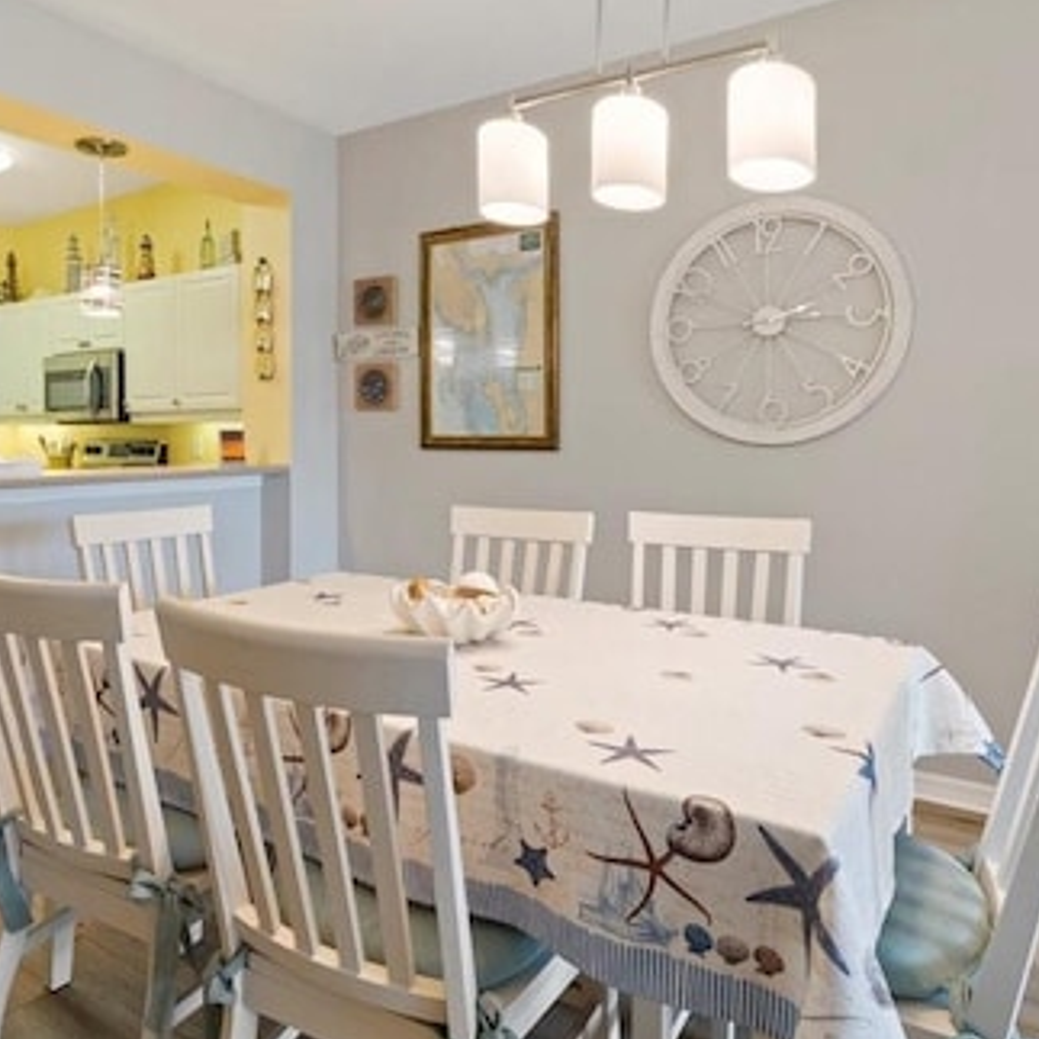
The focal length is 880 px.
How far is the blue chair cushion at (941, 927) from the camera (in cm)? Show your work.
Opposite edges: (926, 839), (899, 1001)
Actual span ≈ 24.1 cm
Span in the image = sqrt((926 - 899)^2 + (1001 - 839)^2) = 164 px
Depth = focal length * actual span / span in the image = 880 * 24.1 / 164 = 129.3 cm
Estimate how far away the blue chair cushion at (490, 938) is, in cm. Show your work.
Opposite edges: (310, 890), (551, 958)
Actual span ≈ 34.5 cm
Span in the image = sqrt((551 - 310)^2 + (958 - 890)^2) = 250 px
Depth = focal length * actual span / span in the image = 880 * 34.5 / 250 = 121.4 cm
